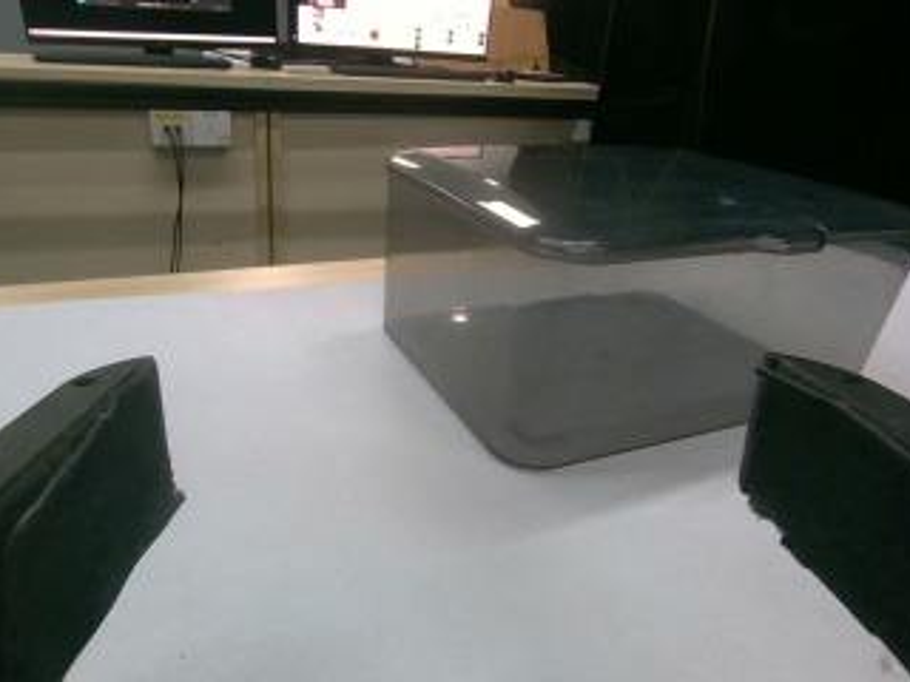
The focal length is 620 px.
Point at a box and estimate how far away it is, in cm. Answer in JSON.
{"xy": [646, 299], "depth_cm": 23.9}
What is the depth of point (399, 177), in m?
0.319
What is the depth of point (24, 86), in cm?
118.2
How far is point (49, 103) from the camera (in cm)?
120.1
